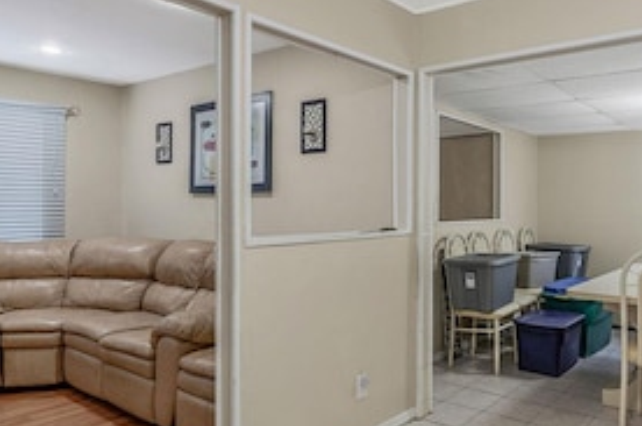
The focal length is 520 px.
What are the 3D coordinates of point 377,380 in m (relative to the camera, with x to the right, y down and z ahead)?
(0.36, 0.90, 2.83)

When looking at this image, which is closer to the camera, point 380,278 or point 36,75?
point 380,278

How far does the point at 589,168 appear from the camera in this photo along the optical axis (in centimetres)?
510

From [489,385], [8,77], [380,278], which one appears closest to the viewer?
[380,278]

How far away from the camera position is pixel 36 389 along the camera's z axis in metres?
4.16

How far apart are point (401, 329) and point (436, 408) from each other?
2.17 feet

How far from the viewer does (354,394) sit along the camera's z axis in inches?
107

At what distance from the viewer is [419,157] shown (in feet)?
9.55

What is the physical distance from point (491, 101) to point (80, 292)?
3.58 m

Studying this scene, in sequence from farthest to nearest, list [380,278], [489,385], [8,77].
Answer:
[8,77], [489,385], [380,278]

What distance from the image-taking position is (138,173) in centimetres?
527

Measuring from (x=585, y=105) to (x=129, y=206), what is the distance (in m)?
4.24

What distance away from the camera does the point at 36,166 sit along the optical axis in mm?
5062

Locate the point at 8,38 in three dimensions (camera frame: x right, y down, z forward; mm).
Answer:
(-2002, -1210, 4129)

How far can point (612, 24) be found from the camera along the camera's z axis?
2.08m

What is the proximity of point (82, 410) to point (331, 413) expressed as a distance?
1822 millimetres

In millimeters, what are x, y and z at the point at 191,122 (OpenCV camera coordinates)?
(-954, -770, 4672)

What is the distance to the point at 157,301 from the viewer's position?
4273 millimetres

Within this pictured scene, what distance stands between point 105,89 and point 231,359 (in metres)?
3.86

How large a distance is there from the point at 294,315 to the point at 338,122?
56.4 inches

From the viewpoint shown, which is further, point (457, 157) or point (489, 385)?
point (457, 157)

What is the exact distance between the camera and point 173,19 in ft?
11.5
